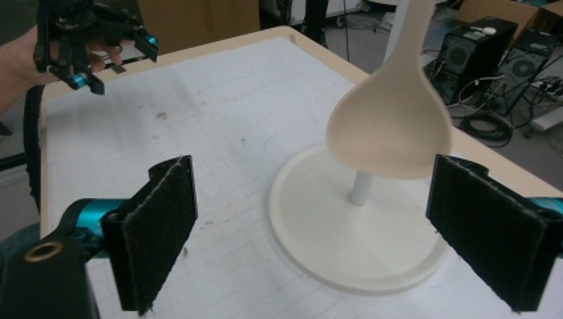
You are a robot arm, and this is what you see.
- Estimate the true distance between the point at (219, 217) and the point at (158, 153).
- 15.2 centimetres
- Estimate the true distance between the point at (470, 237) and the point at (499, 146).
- 160.0 centimetres
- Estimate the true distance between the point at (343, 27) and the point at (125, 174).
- 243.2 centimetres
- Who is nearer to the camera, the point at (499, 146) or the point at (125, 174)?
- the point at (125, 174)
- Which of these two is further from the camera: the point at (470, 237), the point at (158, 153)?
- the point at (158, 153)
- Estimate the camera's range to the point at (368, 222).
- 31.4 centimetres
